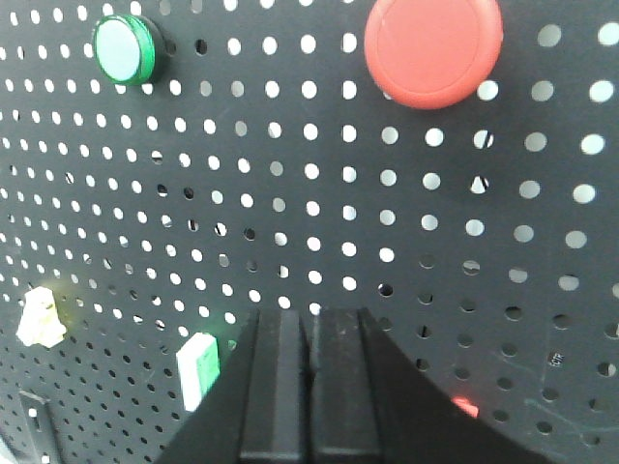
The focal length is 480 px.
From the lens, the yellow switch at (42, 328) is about 299 mm away.
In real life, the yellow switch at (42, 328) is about 33 mm long.
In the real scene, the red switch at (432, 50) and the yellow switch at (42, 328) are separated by 281 mm, point to point.
